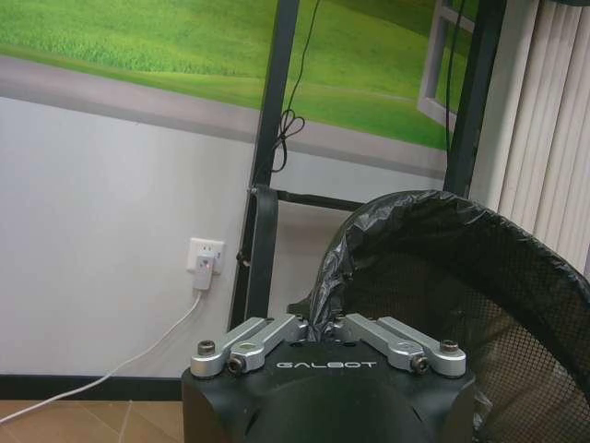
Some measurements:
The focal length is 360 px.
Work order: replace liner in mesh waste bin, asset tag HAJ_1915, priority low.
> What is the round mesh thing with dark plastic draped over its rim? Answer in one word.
Bin
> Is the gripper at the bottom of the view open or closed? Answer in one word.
Open
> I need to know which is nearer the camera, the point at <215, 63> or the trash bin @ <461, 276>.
the trash bin @ <461, 276>
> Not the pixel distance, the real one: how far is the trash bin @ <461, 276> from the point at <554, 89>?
95 cm
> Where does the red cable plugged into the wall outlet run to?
The cable at the outlet is white, not red, and it runs down toward the floor at the left.
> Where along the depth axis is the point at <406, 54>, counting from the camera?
99 cm
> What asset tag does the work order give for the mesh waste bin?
The work order gives the asset tag HAJ_1915.
